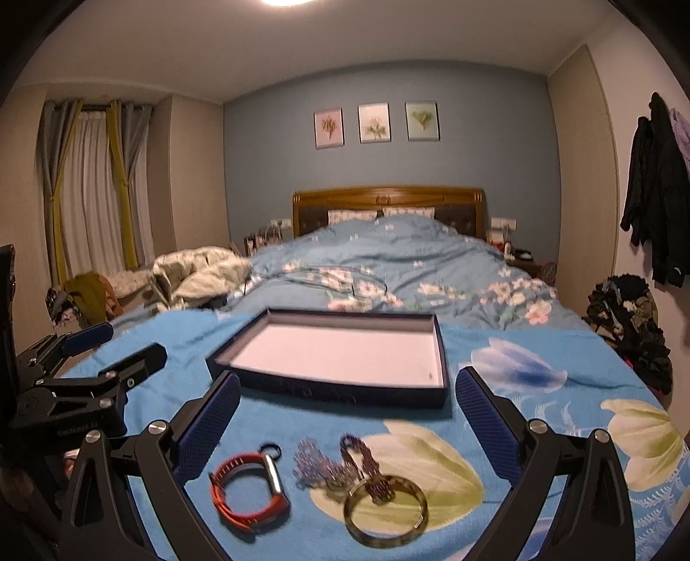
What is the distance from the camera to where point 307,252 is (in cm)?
123.5

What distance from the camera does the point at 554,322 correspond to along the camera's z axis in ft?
1.816

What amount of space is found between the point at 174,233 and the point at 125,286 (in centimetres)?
73.2

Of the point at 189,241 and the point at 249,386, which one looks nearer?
the point at 249,386

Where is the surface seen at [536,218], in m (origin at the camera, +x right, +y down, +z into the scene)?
(1.775, -0.758, 1.931)

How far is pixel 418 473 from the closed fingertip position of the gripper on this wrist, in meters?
0.135

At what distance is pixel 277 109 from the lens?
2250mm

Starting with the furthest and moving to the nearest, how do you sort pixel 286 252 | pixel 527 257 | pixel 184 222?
pixel 184 222
pixel 527 257
pixel 286 252

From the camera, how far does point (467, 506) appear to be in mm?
140

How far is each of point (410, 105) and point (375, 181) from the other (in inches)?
33.17

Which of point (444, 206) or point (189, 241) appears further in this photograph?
point (189, 241)

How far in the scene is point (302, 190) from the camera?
8.227 feet

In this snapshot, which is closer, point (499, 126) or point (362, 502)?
point (362, 502)

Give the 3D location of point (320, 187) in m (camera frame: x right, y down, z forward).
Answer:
(-0.257, -1.101, 2.450)

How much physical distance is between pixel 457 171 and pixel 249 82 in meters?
2.346

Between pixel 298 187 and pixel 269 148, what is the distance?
59.3 cm

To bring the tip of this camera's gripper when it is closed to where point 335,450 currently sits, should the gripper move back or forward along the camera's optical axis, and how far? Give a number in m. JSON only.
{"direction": "forward", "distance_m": 0.085}

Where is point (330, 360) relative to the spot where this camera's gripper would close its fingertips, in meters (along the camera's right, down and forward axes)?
(-0.023, 0.049, 0.229)

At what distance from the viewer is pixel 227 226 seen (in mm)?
2868

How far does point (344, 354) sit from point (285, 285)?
466mm

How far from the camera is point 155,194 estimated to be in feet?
6.670

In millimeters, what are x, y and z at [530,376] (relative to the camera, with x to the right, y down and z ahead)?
(238, 100, 273)

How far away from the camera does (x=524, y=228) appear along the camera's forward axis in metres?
2.008

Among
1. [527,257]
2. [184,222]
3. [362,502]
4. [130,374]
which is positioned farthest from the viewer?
[184,222]

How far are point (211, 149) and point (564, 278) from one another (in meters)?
3.916

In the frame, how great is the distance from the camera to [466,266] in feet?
3.662

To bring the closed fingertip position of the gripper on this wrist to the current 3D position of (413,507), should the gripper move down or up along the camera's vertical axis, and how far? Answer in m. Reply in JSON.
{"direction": "down", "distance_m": 0.121}
